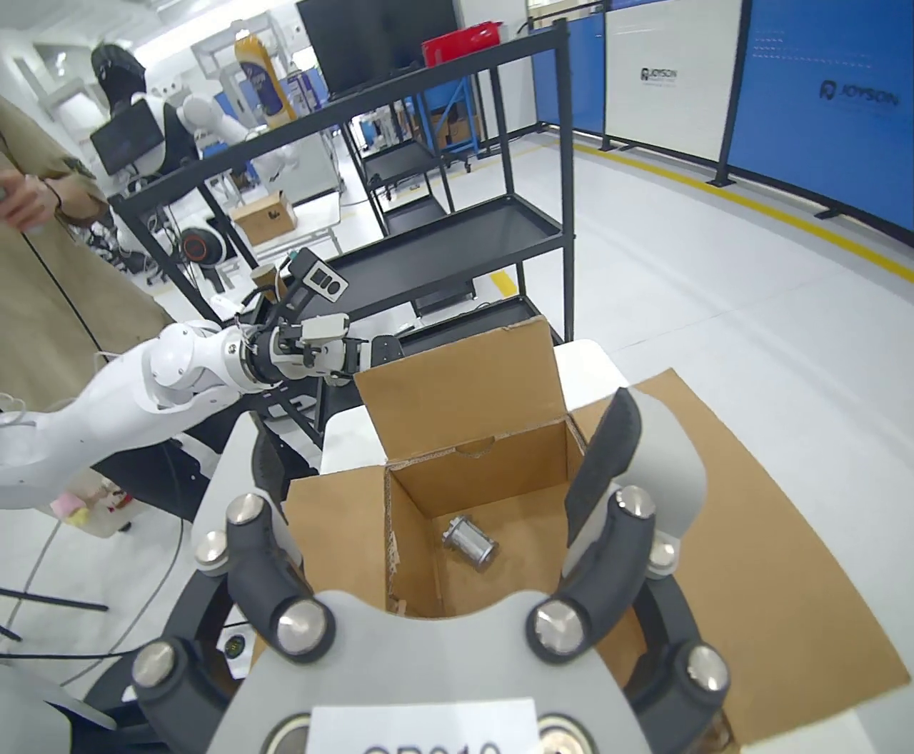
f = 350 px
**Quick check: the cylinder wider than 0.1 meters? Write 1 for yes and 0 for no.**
0

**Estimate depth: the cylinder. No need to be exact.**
about 0.44 meters

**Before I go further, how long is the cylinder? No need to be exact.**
about 0.07 meters

